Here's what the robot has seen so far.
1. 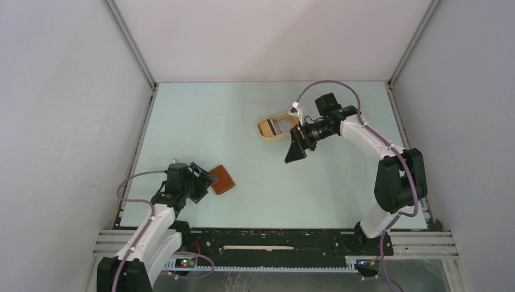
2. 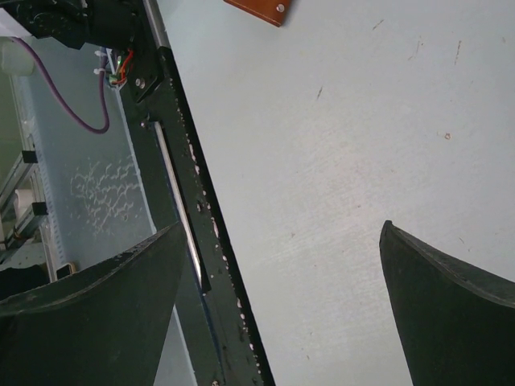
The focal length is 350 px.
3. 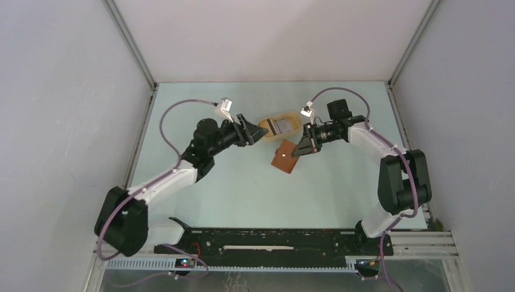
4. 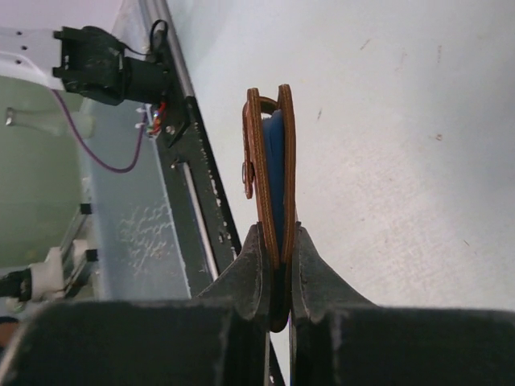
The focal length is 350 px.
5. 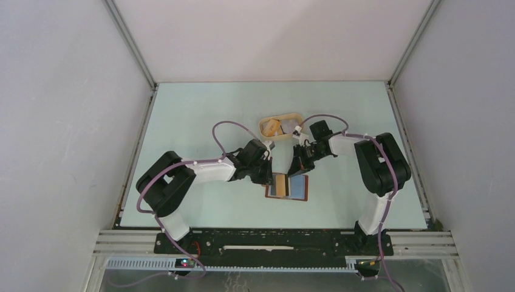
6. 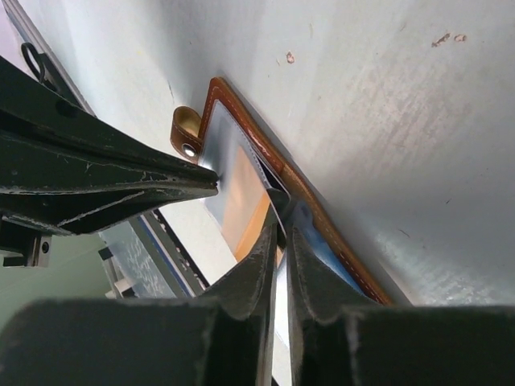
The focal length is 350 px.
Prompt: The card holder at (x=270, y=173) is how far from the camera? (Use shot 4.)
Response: Roughly 10.9 centimeters.

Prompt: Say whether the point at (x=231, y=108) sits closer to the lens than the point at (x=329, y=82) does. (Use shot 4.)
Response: No.

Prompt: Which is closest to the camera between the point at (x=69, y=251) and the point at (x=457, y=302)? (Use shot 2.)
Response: Going with the point at (x=457, y=302).

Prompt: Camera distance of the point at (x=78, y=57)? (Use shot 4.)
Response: Somewhere near 46.2 centimeters.

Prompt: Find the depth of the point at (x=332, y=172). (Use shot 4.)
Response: Around 30.6 centimeters.

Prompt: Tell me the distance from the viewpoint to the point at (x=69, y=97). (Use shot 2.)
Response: Close to 66.9 centimeters.

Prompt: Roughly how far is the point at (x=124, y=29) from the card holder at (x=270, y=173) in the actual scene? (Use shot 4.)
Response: Best guess: 75.6 centimeters.

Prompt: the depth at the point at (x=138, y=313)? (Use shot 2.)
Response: 10.4 centimeters.

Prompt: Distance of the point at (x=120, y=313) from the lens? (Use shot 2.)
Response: Roughly 9.3 centimeters.

